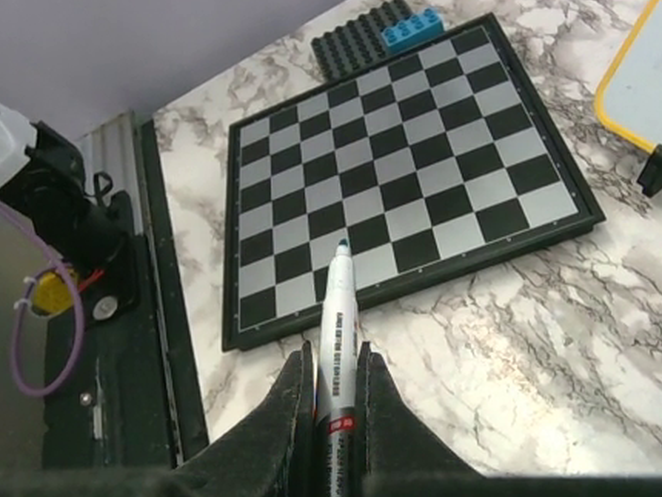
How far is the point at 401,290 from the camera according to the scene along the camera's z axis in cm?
46.8

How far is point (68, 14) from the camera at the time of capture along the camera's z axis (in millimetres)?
795

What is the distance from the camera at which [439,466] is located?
0.083 metres

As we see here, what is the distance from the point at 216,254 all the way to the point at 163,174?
18.9 cm

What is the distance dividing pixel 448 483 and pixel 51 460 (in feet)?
1.904

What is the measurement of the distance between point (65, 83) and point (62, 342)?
394mm

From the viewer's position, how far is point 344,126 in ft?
2.048

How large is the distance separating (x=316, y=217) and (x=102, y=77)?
46.7 cm

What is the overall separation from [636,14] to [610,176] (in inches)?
8.36

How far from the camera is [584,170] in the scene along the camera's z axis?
488mm

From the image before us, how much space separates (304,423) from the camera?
107mm

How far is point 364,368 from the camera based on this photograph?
129mm

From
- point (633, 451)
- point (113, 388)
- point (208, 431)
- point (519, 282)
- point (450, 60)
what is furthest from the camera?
point (450, 60)

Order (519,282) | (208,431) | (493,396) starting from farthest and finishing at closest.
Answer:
(208,431) → (519,282) → (493,396)

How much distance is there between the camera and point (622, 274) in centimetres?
41.6

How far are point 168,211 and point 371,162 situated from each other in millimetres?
262

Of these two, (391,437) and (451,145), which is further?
(451,145)

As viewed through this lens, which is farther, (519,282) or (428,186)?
(428,186)

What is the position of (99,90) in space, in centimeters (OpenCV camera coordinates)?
(-31.7, -21.7, 86.3)

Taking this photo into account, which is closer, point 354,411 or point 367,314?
point 354,411

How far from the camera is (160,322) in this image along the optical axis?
597 millimetres

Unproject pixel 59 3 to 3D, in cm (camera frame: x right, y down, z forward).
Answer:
(-33.5, -30.2, 78.4)

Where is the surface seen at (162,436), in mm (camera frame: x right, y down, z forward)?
(-140, 156, 501)
